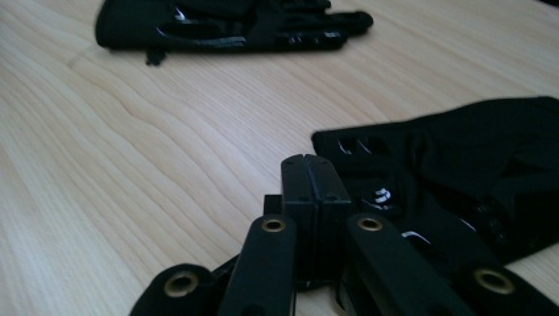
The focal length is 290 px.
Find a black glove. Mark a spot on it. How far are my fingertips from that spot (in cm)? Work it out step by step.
Where the fingertips would meet: pixel (301, 174), depth: about 11.2 cm
Black glove: pixel (140, 24), depth: about 21.8 cm
Ahead = object depth - fingertip depth = 21.8 - 11.2 = 10.6 cm
Right of the fingertips: about -11.5 cm
Down from the fingertips: about -10.9 cm
Distance = sqrt(ahead^2 + right^2 + down^2) = sqrt(10.6^2 + (-11.5)^2 + (-10.9)^2) = 19.1 cm
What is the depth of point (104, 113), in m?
0.192
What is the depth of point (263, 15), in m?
0.236
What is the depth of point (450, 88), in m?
0.221
